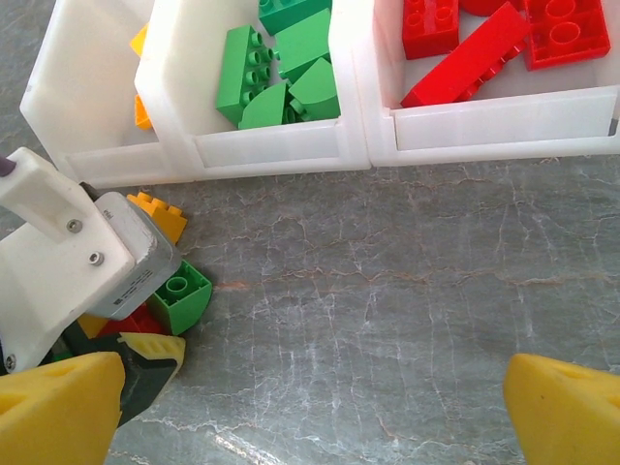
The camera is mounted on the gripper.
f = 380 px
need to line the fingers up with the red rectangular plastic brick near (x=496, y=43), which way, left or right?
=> right
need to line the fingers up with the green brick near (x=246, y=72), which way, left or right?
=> left
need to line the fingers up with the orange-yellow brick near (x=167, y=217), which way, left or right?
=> left
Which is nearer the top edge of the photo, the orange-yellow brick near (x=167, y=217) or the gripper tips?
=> the orange-yellow brick near (x=167, y=217)
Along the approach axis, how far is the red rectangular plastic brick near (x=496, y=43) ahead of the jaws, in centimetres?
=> about 13.9 centimetres
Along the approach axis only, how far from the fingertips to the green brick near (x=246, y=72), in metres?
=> about 0.203 metres
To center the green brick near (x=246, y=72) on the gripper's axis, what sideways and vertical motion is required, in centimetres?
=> left: 4.5 centimetres / up: 5.7 centimetres
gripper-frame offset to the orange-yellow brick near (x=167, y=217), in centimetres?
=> left: 10.3 centimetres / down: 3.5 centimetres / forward: 17.1 centimetres
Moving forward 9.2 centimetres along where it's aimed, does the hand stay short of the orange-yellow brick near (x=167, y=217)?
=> yes
